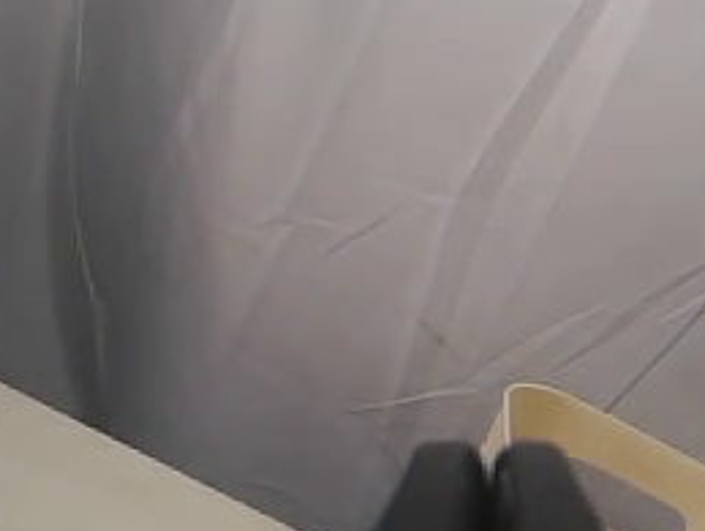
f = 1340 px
How long would a straight line from the surface at 341,483 to the surface at 619,20 be? I need it in centimeters. Format: JSON
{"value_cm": 35.3}
What's the distance to the surface at 371,80 from the camera position? I need it in centimeters. Format: JSON
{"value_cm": 82.6}
How far apart, point to point, are the surface at 159,483 and the surface at 159,151? I need it in centimeters. Format: JSON
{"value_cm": 27.2}
What is the distance between the camera and the surface at 341,483? I need it in centimeters. Format: JSON
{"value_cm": 90.1}
